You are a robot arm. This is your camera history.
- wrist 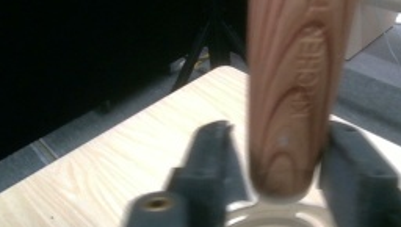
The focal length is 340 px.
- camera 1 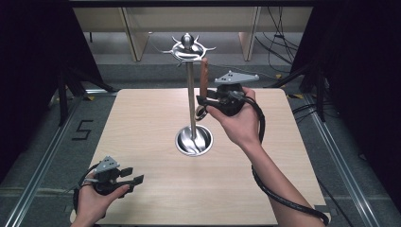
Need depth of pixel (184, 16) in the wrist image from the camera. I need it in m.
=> 1.495 meters
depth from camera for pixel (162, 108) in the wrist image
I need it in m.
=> 0.585 meters
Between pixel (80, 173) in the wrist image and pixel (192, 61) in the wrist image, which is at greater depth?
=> Pixel (192, 61) in the wrist image
